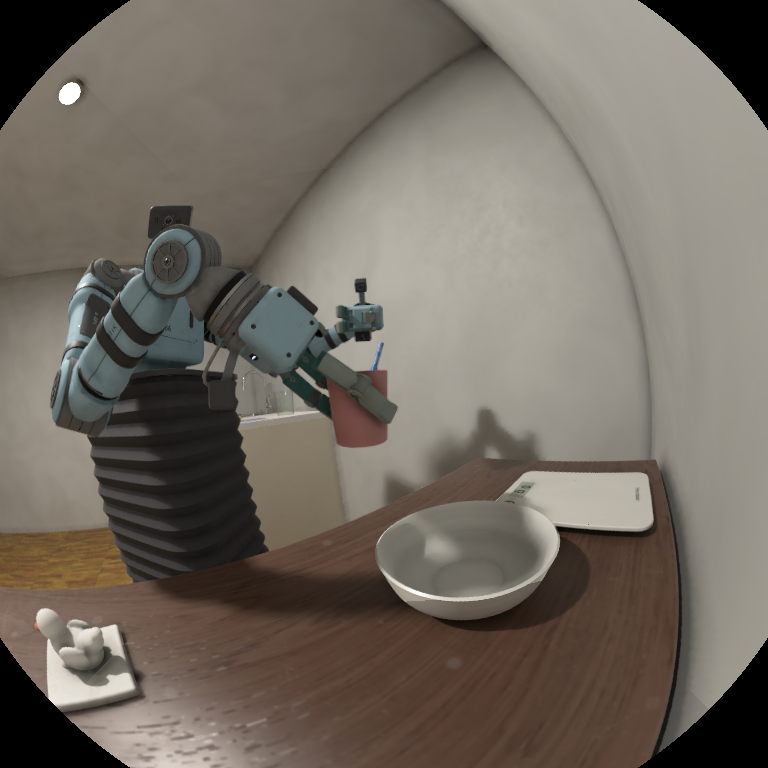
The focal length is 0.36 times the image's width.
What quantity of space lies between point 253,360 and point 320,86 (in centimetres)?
155.0

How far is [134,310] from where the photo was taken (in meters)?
0.17

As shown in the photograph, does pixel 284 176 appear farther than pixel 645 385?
Yes

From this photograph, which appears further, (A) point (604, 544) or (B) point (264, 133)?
(B) point (264, 133)

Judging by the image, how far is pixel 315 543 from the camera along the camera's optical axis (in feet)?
1.04

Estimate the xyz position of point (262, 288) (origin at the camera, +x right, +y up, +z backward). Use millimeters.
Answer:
(-104, 82, -213)

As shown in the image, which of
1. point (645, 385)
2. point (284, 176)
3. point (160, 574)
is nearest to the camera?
point (160, 574)

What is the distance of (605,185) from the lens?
0.34m

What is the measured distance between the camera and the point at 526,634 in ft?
0.41

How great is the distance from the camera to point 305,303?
0.800ft

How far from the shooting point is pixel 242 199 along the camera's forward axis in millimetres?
1547

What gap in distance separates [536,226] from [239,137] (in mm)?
1615

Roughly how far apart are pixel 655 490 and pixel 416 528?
1.161 ft

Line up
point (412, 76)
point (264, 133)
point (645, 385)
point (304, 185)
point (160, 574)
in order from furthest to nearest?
point (304, 185)
point (264, 133)
point (412, 76)
point (645, 385)
point (160, 574)

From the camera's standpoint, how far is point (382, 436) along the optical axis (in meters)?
0.28

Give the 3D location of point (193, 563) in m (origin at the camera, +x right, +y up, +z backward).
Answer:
(-0.370, -0.348, -0.368)

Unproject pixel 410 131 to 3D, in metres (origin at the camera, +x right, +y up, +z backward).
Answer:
(0.124, 1.183, -0.915)

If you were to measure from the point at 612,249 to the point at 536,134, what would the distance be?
1.568 feet

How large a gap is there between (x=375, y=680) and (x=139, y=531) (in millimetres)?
588

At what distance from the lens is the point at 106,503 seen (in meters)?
0.38

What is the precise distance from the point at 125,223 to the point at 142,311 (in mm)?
2414

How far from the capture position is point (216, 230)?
5.960 ft

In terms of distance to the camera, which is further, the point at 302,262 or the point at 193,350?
the point at 302,262
